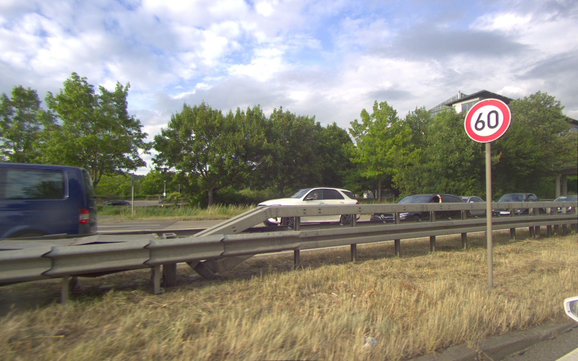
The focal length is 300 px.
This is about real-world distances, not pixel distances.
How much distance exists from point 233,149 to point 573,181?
83773mm

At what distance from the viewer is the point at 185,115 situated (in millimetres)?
25231

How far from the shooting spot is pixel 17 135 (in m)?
30.9

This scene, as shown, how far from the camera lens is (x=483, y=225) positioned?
7930 millimetres

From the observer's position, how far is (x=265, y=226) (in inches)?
224

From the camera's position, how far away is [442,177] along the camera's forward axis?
107ft

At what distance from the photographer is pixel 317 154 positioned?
42218mm

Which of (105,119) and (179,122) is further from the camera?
(179,122)

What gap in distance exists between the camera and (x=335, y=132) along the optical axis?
50.2 meters

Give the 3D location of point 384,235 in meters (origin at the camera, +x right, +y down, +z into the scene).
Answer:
(1.90, 1.03, 6.07)

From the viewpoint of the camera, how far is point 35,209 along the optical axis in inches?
211

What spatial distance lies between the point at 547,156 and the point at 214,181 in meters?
43.6

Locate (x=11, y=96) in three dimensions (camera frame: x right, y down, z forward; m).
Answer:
(-28.65, -8.51, 30.38)

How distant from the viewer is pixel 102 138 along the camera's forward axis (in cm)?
2207

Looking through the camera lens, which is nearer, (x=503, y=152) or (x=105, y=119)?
(x=105, y=119)

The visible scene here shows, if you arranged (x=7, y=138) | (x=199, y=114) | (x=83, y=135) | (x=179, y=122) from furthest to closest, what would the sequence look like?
(x=7, y=138) > (x=179, y=122) > (x=199, y=114) > (x=83, y=135)

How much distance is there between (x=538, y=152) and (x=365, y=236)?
141 feet

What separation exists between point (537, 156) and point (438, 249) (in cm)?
4143

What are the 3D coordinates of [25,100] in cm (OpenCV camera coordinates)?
(-2773, -829, 3090)

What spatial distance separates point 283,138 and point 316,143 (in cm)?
795

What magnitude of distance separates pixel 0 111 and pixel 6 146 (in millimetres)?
3441

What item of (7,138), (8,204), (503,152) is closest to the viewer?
(8,204)

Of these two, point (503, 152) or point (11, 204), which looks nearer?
point (11, 204)
